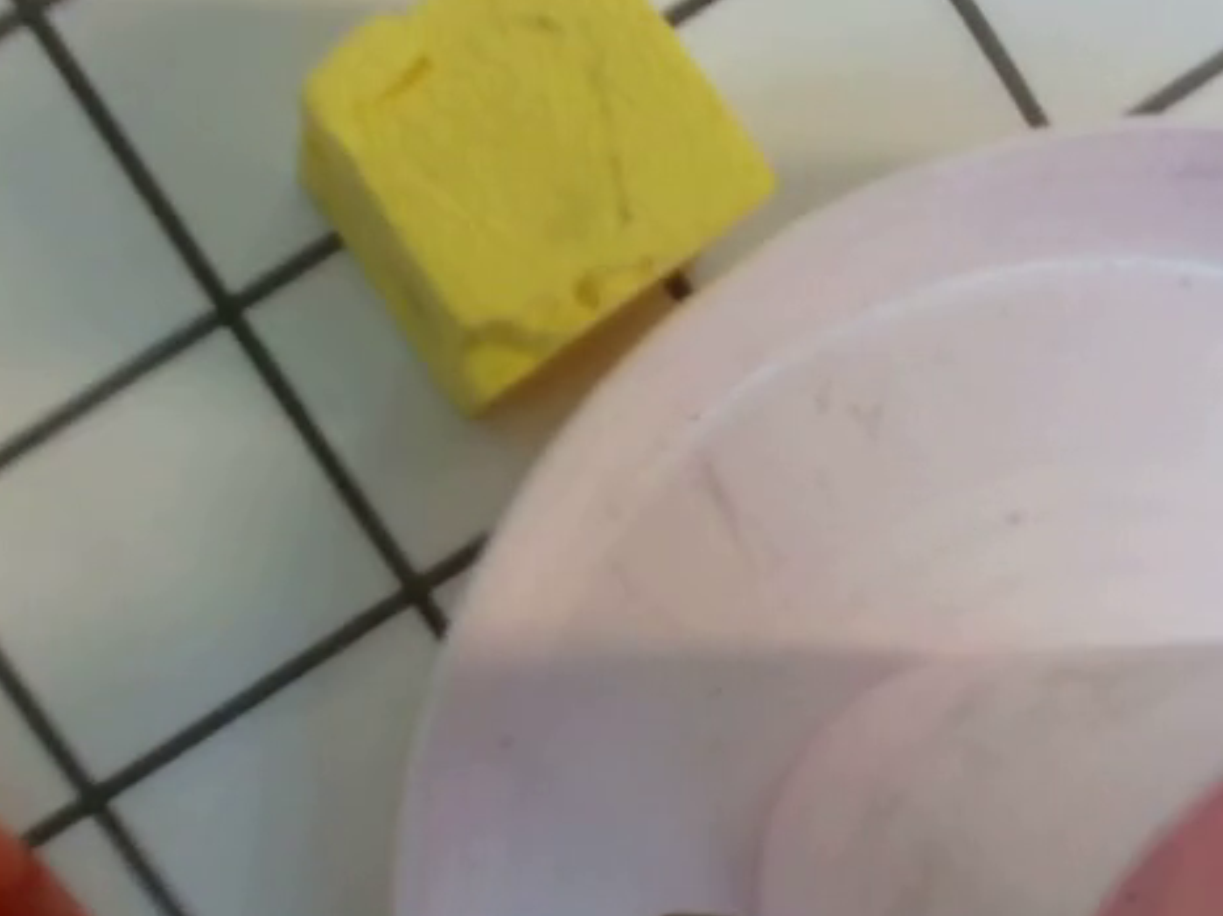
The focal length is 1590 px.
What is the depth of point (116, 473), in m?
0.231
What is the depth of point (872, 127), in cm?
24.1
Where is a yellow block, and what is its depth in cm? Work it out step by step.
Position in the image: (531, 169)
Opposite edges: (360, 264), (679, 38)
Apparent size = sqrt((679 - 360)^2 + (264 - 38)^2) = 391 px
Physical size: about 5.1 cm
Depth = focal length * physical size / apparent size = 1590 * 5.1 / 391 = 20.7 cm
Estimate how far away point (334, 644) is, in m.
0.234
